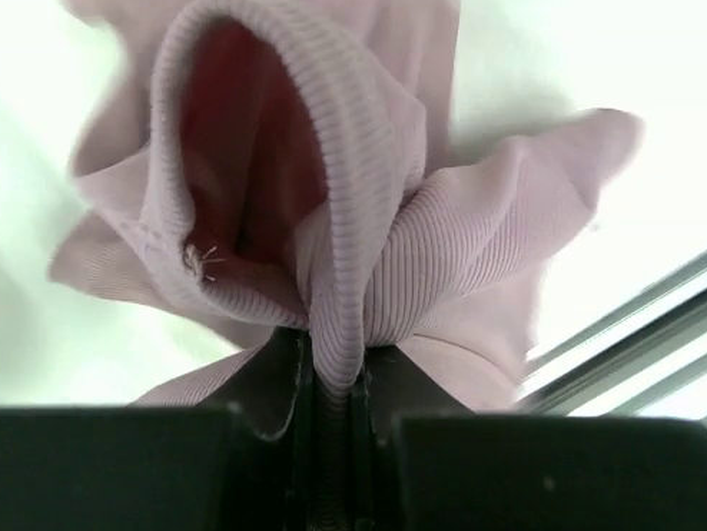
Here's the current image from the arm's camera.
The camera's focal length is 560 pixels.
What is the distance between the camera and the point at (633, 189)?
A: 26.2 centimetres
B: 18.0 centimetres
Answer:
A
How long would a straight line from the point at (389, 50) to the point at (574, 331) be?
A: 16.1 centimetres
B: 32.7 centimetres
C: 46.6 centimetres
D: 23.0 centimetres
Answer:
A
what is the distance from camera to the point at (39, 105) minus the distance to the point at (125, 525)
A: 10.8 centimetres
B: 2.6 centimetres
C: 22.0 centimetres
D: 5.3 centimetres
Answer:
C
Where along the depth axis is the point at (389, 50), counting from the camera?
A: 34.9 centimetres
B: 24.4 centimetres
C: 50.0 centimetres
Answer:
B
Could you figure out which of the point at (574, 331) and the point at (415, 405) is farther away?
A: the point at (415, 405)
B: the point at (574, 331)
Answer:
B
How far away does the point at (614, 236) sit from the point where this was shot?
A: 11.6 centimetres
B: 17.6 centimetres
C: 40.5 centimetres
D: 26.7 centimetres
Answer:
D
